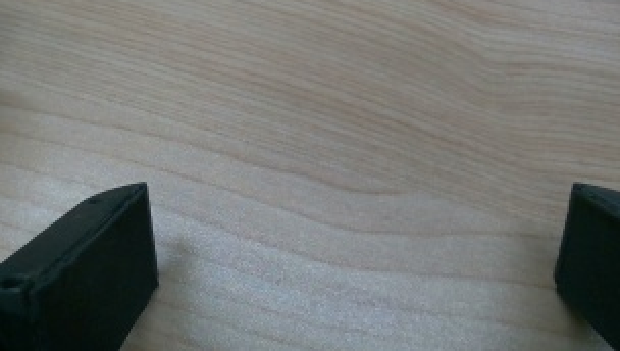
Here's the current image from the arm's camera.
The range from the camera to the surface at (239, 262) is 10.0 centimeters.
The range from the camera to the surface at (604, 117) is 11.7 centimeters.
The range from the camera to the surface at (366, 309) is 9.5 centimeters.
